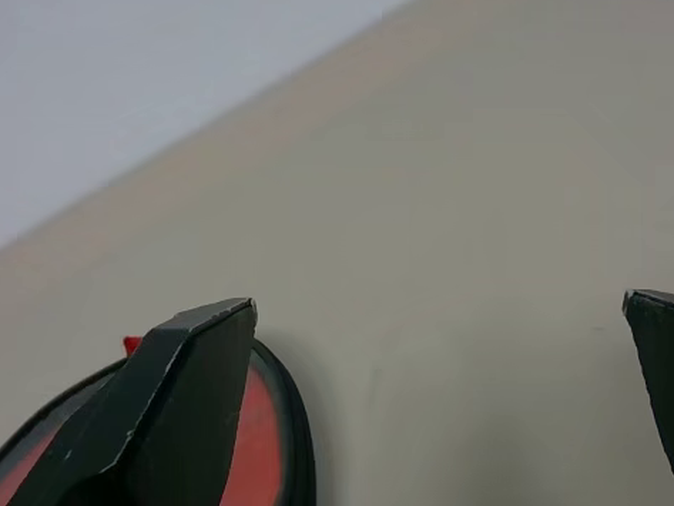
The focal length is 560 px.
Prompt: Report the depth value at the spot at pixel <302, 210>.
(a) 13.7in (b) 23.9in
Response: (a)

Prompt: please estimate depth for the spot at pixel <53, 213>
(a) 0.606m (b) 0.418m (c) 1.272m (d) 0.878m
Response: (a)

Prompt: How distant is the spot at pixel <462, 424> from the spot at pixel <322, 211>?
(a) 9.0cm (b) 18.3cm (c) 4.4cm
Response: (b)

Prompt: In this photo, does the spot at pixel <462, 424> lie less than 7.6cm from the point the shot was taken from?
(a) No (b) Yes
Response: (a)

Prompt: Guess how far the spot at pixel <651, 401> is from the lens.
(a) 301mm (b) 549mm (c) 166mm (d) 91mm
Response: (d)

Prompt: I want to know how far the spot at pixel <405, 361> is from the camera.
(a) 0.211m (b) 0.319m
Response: (a)

